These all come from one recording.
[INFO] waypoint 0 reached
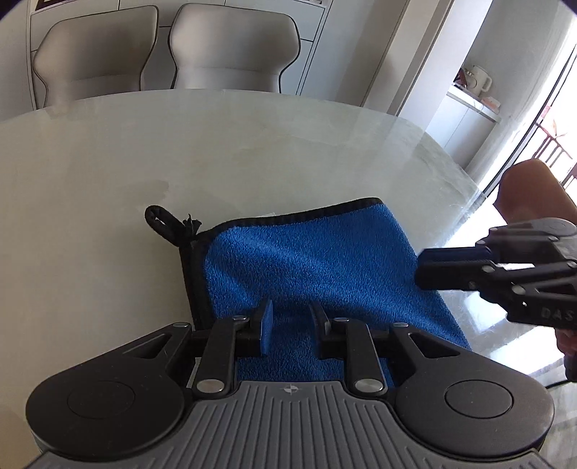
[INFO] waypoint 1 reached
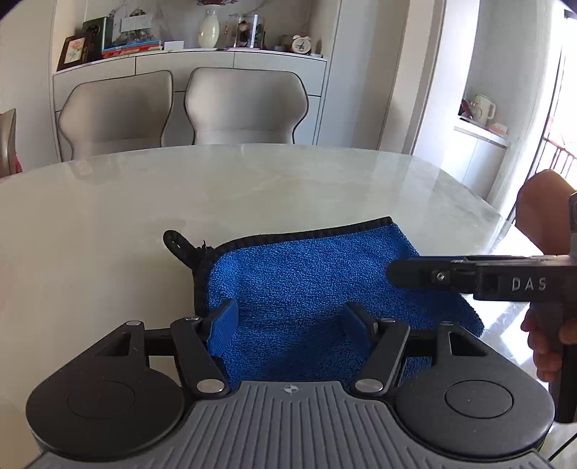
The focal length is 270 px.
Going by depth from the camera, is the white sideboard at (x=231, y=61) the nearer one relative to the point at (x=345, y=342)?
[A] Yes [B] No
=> [B]
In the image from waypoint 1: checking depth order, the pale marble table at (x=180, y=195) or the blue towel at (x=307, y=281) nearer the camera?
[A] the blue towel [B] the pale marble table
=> [A]
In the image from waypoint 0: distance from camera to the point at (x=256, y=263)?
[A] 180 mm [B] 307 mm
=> [A]
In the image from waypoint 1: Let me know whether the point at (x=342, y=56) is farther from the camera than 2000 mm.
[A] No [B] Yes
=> [A]
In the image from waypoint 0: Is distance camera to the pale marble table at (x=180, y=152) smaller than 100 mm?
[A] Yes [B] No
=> [B]
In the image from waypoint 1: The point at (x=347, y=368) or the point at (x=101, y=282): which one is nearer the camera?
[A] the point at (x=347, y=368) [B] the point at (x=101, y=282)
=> [A]
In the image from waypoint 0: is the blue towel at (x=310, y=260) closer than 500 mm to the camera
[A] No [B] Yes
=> [B]
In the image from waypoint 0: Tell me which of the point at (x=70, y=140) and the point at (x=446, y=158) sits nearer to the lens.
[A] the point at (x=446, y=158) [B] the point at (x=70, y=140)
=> [B]
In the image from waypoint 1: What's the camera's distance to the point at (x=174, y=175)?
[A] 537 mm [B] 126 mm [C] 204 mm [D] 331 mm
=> [D]
